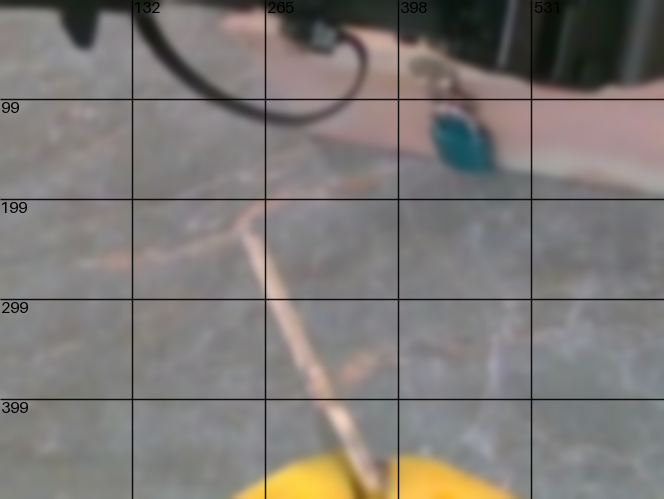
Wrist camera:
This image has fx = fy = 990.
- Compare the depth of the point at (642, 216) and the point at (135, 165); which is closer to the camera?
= point at (642, 216)
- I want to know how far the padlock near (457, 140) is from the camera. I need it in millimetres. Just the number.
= 423
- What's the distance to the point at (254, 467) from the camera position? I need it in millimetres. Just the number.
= 426
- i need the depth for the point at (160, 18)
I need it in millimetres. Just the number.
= 636
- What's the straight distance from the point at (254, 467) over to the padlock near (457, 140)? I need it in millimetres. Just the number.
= 161
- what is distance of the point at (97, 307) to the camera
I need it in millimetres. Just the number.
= 517
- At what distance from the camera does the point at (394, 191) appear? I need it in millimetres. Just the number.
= 472
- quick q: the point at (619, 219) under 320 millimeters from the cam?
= no
